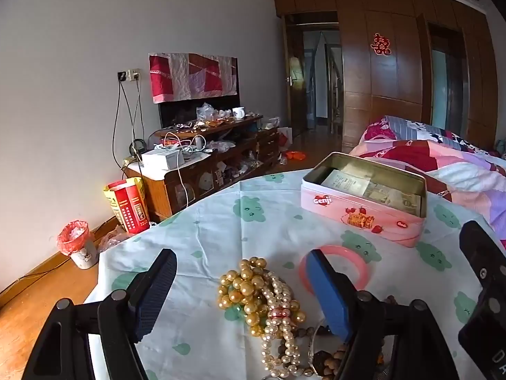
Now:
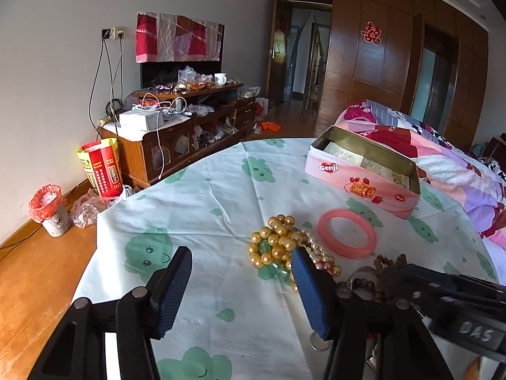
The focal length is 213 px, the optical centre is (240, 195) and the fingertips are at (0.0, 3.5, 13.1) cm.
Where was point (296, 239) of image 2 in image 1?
[256, 284]
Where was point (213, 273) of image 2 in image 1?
[181, 310]
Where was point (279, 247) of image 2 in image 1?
[236, 291]
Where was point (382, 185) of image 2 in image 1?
[381, 213]
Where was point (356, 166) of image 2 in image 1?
[352, 195]
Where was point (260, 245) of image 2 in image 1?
[228, 287]
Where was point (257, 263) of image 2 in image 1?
[221, 305]
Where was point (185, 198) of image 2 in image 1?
[172, 241]
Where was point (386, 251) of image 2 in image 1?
[380, 289]
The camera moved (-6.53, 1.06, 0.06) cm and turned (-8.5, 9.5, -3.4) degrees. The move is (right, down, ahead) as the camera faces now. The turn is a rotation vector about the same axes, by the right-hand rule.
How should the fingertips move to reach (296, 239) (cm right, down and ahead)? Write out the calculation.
In image 1: (256, 284)
Lens distortion: small
Corrected for the turn = (256, 284) rotated by (8.5, -9.5, 3.4) degrees = (216, 249)
Parallax in x = 216 - 296 = -80 px
Pixels from centre = 216 - 240 = -24 px
Depth = (focal length * move right - pixels from centre * move ahead) / parallax = (213 * (-6.53) - (-24) * 0.06) / (-80) = (-1390.89 - (-1.44)) / (-80) = -1389.45 / (-80) = 17.4 cm
Right of the camera ≈ 4.8 cm
Down from the camera ≈ 3.7 cm
Offset = (right, down, depth) - fingertips = (4.8, 3.7, 17.4) - (0.0, 3.5, 13.1) = (4.8, 0.2, 4.3) cm
Between the fingers? no
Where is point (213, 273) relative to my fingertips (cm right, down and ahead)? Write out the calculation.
In image 1: (181, 310)
Lens distortion: too large to triangulate
Depth by eye ≈ 17.0 cm
Right of the camera ≈ -2.2 cm
Down from the camera ≈ 6.5 cm
Offset = (right, down, depth) - fingertips = (-2.2, 6.5, 17.0) - (0.0, 3.5, 13.1) = (-2.2, 3.0, 3.9) cm
Between the fingers? no
